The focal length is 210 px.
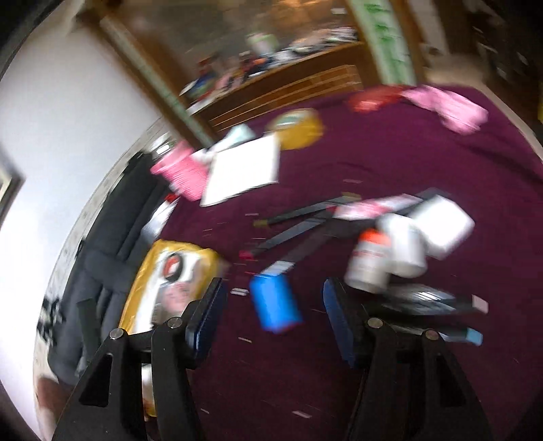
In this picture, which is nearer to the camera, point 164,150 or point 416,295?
point 416,295

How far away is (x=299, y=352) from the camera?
0.194m

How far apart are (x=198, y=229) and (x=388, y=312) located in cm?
37.9

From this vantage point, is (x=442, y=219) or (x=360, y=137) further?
(x=360, y=137)

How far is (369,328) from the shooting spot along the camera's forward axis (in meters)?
0.071

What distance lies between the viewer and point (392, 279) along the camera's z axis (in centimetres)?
19.0

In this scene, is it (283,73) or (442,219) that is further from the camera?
(283,73)

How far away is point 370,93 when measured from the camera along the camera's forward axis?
1.288ft

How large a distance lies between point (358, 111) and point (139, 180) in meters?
1.363

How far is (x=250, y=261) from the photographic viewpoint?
11.87 inches

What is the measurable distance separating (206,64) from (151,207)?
1006mm

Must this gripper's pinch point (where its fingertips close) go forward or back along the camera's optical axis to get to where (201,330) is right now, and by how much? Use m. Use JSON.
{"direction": "back", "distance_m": 0.056}

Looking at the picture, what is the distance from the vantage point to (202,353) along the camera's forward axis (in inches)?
2.71

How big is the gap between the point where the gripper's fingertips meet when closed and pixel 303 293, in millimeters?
117

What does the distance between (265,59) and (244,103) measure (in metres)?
0.306

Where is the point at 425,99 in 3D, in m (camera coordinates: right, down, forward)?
(0.332, -0.282, 0.292)

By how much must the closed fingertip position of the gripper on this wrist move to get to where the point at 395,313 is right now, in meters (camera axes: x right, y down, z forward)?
(0.115, 0.042, 0.031)

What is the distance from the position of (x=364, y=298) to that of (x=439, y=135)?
0.313 meters

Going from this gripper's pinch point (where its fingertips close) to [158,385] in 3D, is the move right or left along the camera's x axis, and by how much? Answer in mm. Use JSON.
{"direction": "left", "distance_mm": 35}

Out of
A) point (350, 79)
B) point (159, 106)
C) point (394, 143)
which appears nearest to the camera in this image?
point (394, 143)

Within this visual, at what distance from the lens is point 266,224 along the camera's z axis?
32.1 cm

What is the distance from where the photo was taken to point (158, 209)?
3.692 feet

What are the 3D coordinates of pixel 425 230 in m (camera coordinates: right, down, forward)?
(0.159, 0.001, 0.174)

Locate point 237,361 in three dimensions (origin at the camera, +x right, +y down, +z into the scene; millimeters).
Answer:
(-44, 163, 218)

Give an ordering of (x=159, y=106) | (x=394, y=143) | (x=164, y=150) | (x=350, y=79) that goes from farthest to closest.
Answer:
(x=159, y=106) > (x=350, y=79) > (x=164, y=150) > (x=394, y=143)

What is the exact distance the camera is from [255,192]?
39.8 cm

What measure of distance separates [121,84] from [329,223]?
2011 millimetres
